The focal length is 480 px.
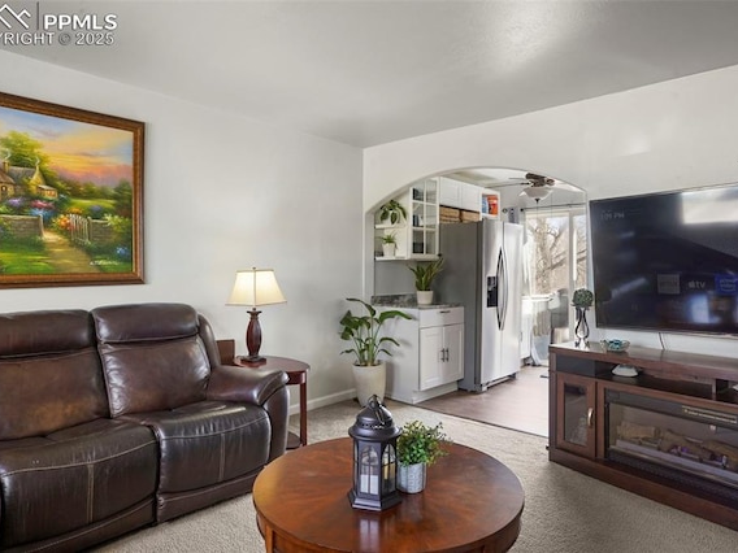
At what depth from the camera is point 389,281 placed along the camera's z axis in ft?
17.0

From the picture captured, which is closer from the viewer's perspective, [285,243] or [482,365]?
[285,243]

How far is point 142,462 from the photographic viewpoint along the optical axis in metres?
2.20

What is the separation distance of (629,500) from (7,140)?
397 centimetres

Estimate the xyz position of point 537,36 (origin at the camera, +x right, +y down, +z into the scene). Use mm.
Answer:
(855, -1219, 2433)

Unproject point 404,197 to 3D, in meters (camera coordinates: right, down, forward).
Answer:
(0.36, -0.80, 4.89)

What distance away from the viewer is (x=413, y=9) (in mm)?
2191

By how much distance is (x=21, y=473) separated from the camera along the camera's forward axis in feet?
6.12

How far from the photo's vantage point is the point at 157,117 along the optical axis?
10.9 feet

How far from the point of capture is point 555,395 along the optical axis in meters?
3.18

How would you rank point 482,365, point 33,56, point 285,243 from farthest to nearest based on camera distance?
point 482,365 → point 285,243 → point 33,56

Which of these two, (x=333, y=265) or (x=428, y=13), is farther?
(x=333, y=265)

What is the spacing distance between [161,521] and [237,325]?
1.64 meters

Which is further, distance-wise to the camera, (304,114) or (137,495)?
(304,114)

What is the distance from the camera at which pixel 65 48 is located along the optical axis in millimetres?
2643

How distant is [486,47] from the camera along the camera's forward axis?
2557 mm

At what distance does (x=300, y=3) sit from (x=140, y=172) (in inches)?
67.0

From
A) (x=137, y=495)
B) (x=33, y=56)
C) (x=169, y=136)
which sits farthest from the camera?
(x=169, y=136)

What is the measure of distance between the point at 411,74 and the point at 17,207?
2402 millimetres

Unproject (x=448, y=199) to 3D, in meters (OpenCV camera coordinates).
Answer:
(0.91, -0.88, 5.44)

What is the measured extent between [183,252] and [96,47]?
1374 mm

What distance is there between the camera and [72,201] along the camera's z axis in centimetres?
291

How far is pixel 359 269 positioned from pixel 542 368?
300cm
